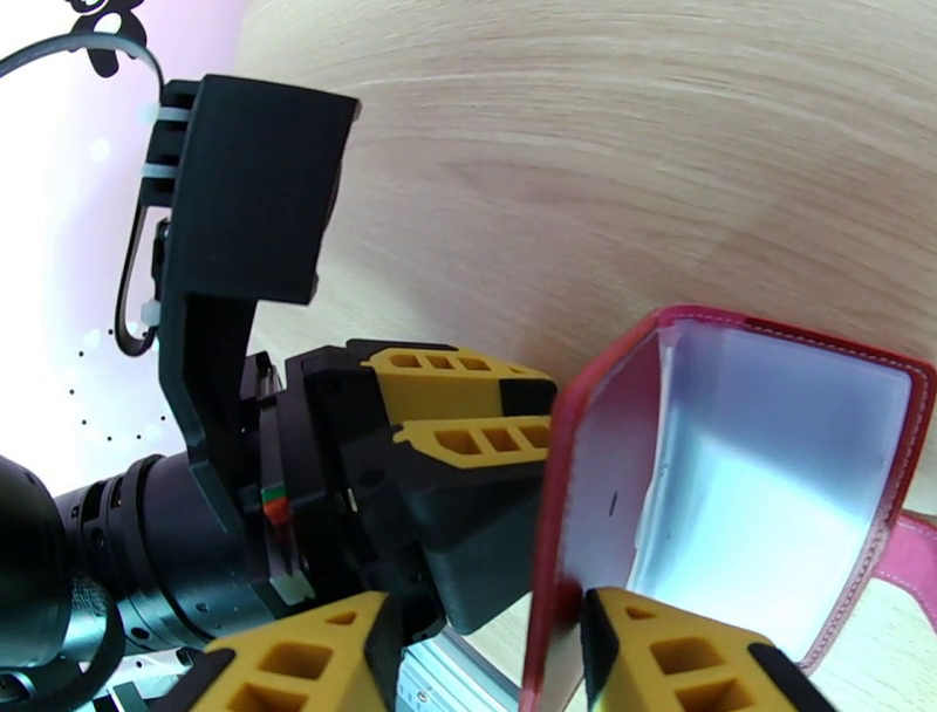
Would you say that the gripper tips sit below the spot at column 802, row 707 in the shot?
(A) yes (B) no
(B) no
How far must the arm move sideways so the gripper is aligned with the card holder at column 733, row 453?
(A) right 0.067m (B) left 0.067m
(A) right 0.067m
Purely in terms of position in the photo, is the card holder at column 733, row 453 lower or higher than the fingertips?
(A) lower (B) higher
(B) higher
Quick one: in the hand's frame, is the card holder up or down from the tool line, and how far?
Up 0.007m.
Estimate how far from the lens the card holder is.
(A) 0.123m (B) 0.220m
(A) 0.123m
